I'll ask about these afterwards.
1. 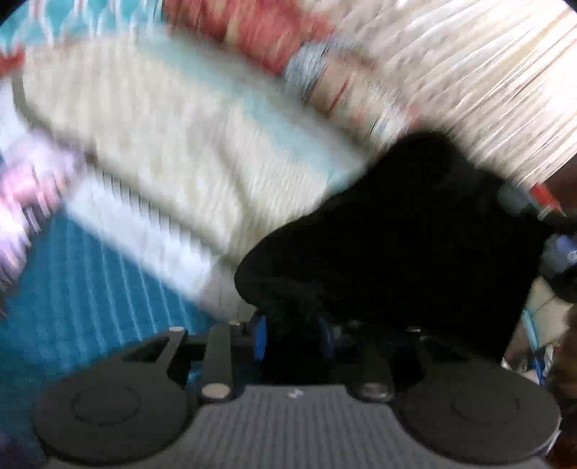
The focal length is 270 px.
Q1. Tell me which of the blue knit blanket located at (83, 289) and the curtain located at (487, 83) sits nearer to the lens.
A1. blue knit blanket

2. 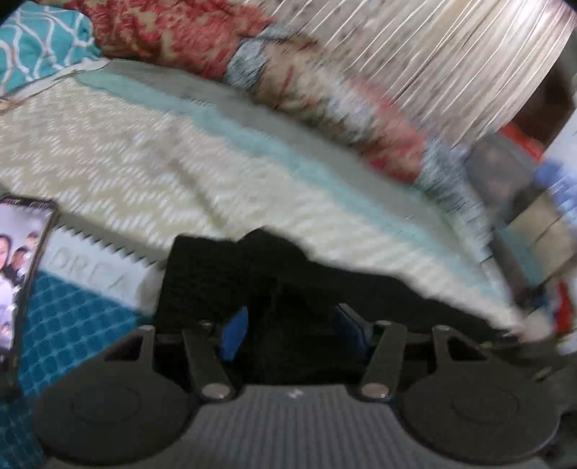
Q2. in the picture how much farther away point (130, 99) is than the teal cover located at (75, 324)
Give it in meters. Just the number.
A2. 0.204

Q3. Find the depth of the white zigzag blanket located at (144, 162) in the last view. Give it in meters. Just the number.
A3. 0.244

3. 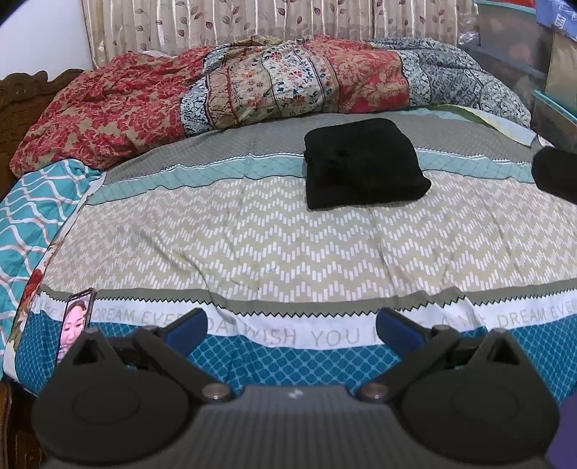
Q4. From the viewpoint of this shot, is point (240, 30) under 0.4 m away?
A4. No

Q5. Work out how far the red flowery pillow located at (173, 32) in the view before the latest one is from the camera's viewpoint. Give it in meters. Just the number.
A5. 0.408

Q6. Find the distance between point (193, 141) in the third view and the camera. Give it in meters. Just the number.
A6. 0.622

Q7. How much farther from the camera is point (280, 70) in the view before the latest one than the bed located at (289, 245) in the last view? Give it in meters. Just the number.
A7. 0.160

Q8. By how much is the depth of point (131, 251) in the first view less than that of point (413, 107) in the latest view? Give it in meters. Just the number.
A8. 0.512

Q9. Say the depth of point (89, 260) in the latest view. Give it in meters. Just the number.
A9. 0.396

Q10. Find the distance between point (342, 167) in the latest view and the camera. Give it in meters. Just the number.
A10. 0.386

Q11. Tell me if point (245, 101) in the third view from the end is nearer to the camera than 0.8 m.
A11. Yes

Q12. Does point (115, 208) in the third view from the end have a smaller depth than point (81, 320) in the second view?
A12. No

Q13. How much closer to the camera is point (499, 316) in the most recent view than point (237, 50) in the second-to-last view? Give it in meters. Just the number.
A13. 0.232

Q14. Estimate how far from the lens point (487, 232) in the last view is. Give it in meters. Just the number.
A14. 0.336

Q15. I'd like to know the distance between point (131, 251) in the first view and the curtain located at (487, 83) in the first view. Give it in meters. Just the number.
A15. 1.576

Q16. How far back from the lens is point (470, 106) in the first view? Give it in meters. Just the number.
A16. 1.026

